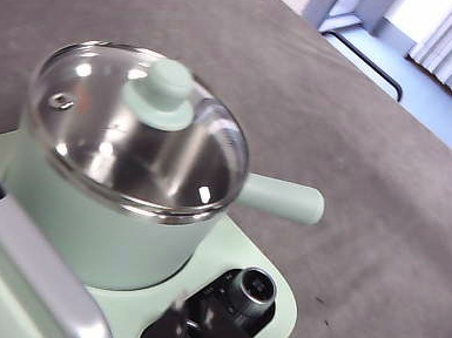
Operator: Between the long side handle @ <294, 201> and the lid @ <121, 117>, what's closest to the camera?
A: the lid
B: the long side handle
Robot: A
Operator: How long is the lid @ <121, 117>, measured along its longest visible side?
A: 2.1 inches
B: 6.0 inches
C: 3.6 inches
Robot: B
Operator: If I drew a straight line from the long side handle @ <294, 201> to the lid @ <121, 117>, how long would it be?
A: 13.6 inches
B: 6.3 inches
Robot: B
